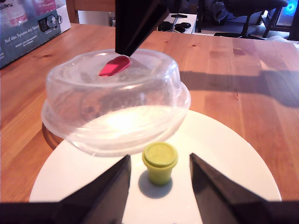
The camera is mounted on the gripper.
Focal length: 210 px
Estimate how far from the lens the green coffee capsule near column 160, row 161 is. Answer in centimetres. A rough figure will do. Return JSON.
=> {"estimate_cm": 17}
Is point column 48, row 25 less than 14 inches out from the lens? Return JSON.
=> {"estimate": false}
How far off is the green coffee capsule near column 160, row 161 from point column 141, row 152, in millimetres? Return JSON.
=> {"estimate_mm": 52}
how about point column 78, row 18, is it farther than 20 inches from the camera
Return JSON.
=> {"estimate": true}
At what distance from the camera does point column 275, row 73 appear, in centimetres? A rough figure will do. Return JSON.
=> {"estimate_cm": 37}
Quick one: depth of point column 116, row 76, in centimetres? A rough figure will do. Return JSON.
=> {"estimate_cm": 25}
